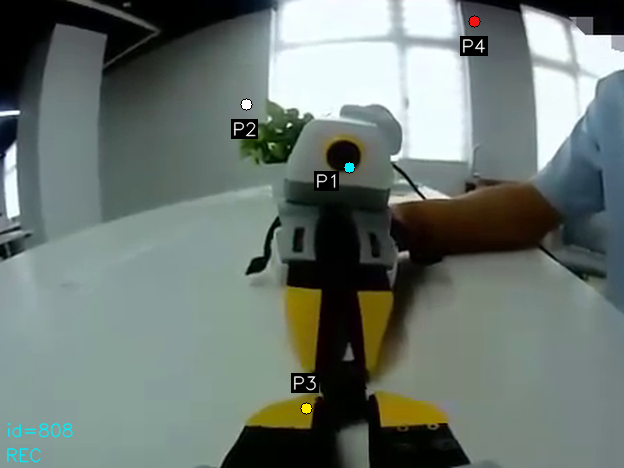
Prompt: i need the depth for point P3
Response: From where the picture was taken, point P3 is about 0.086 metres away.

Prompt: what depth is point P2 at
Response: Along the camera's viewing axis, point P2 is 2.217 metres out.

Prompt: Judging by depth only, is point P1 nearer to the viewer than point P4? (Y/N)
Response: Y

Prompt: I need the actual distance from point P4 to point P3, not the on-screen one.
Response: distance from point P4 to point P3 is roughly 2.563 metres

